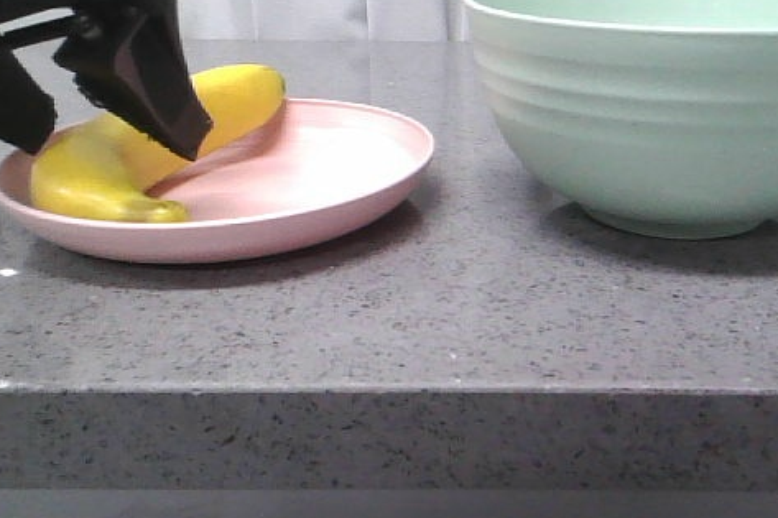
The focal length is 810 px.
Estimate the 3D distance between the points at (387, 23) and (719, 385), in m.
0.663
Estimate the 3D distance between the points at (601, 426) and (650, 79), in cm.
11.9
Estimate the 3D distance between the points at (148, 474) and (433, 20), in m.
0.651
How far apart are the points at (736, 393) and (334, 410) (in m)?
0.125
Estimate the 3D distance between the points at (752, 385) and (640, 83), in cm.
10.9
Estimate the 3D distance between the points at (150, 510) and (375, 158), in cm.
22.0
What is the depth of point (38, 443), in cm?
25.9
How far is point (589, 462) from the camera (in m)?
0.261
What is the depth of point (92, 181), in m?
0.314
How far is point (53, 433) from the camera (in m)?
0.257
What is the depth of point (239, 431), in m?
0.257
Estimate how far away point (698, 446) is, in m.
0.258
